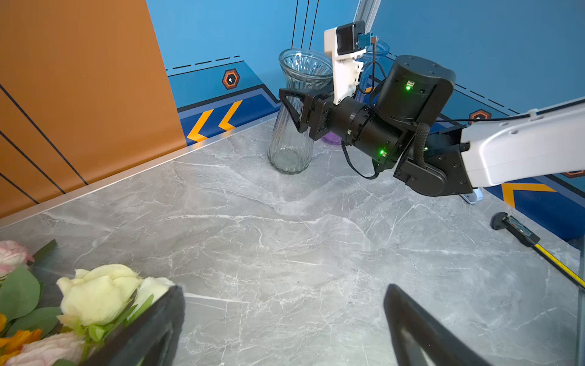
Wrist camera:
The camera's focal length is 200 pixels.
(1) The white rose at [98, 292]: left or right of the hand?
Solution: Left
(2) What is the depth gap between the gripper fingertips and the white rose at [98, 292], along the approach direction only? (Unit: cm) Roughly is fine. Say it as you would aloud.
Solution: Nine centimetres
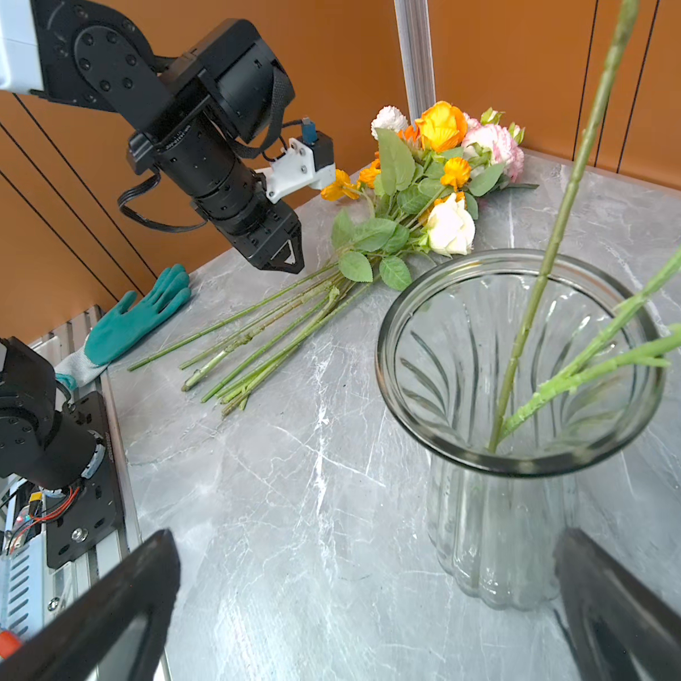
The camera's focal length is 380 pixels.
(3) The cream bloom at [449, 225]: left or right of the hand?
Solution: Right
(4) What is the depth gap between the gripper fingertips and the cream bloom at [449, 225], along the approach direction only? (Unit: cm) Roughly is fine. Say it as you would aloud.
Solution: Forty-two centimetres
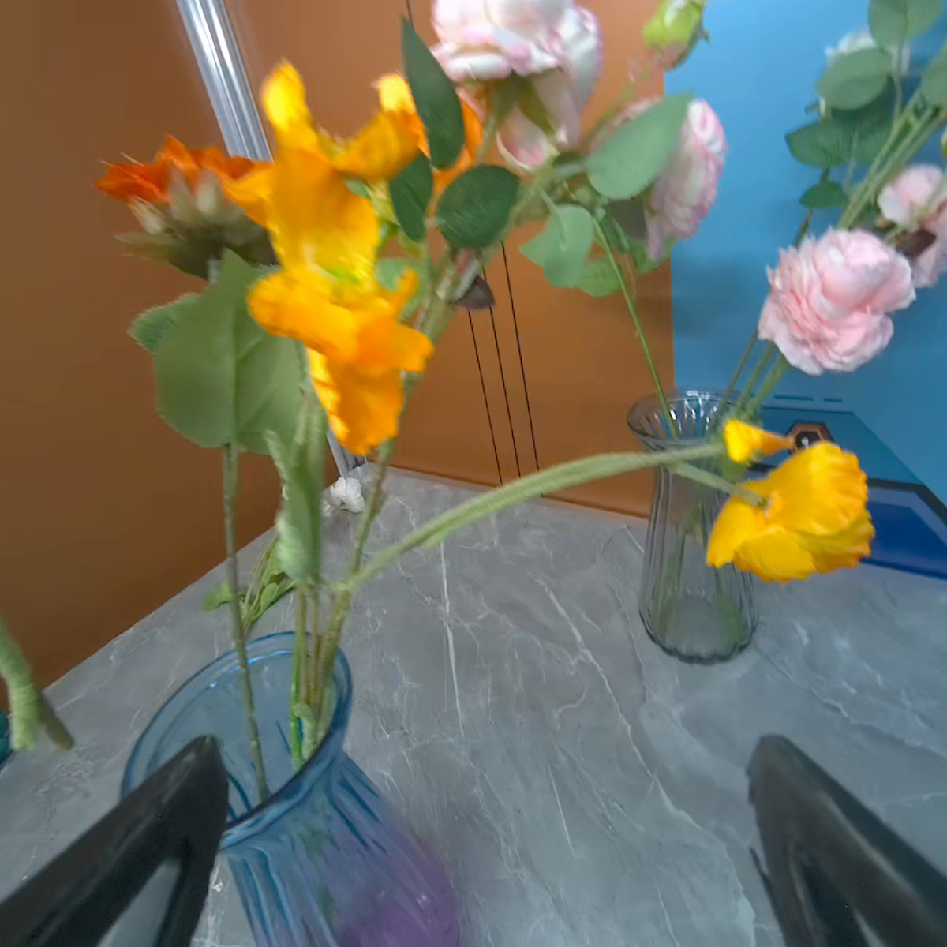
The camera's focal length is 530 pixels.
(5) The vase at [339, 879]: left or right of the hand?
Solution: Left
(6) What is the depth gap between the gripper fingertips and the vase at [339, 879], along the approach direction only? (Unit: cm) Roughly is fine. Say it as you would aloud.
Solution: Eight centimetres
